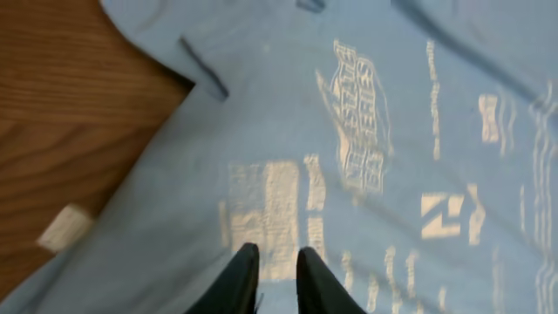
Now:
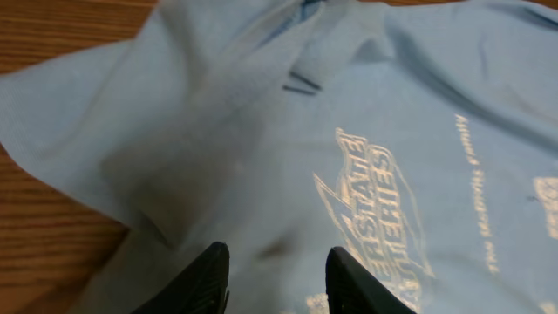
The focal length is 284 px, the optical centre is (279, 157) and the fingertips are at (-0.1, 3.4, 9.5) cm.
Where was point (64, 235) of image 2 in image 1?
[140, 96]
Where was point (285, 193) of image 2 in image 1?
[294, 83]
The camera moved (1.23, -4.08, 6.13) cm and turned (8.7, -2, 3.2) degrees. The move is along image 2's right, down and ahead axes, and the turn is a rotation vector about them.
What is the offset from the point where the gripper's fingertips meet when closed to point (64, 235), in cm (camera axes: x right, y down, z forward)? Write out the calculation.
Same point in image 1: (140, 96)
Lens distortion: small
With the camera's turn undone = (140, 96) rotated by (-8.7, 2, -3.2) degrees = (153, 148)
Disparity in x = 153 - 64 = 89 px
Pixels from centre = 153 - 279 = -126 px
Depth = (focal length * move right - pixels from centre * move ahead) / disparity = (284 * 1.23 - (-126) * 6.13) / 89 = (349.32 - (-772.38)) / 89 = 1121.7 / 89 = 12.6 cm
Right of the camera ~ -9.7 cm
Down from the camera ~ 3.5 cm
Offset = (right, down, depth) - fingertips = (-9.7, 3.5, 12.6) - (-0.1, 3.4, 9.5) = (-9.6, 0.1, 3.1) cm
Is that point where the fingertips would close? no
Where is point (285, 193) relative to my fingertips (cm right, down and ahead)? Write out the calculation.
Same point in image 1: (294, 83)
Lens distortion: small
With the camera's turn undone = (294, 83) rotated by (-8.7, 2, -3.2) degrees = (301, 127)
Disparity in y = 127 - 193 = -66 px
Pixels from centre = 127 - 157 = -30 px
Depth = (focal length * move down - pixels from centre * move ahead) / disparity = (284 * (-4.08) - (-30) * 6.13) / (-66) = (-1158.72 - (-183.9)) / (-66) = -974.82 / (-66) = 14.8 cm
Right of the camera = (x - centre x) * depth / focal length = (285 - 279) * 14.8 / 284 = 0.3 cm
Down from the camera = (y - centre y) * depth / focal length = (193 - 157) * 14.8 / 284 = 1.9 cm
Offset = (right, down, depth) - fingertips = (0.3, 1.9, 14.8) - (-0.1, 3.4, 9.5) = (0.4, -1.5, 5.3) cm
Is that point where the fingertips would close? no
